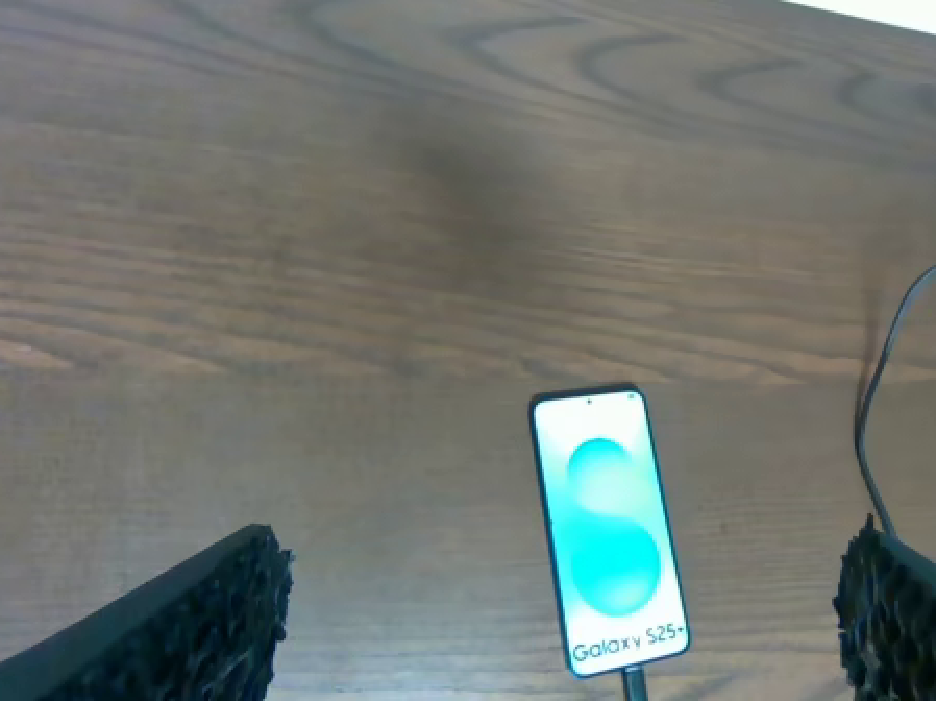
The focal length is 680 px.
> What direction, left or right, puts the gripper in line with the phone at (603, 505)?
right
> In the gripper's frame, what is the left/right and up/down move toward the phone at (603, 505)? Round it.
right 0.02 m and down 0.20 m
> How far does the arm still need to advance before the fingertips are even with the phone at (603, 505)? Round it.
roughly 0.24 m
